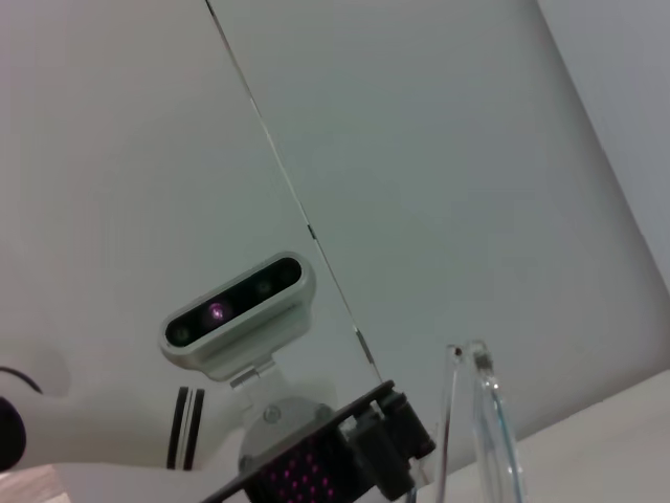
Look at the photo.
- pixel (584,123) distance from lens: 0.787 metres
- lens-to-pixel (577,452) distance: 0.730 metres
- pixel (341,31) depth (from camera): 0.720 metres
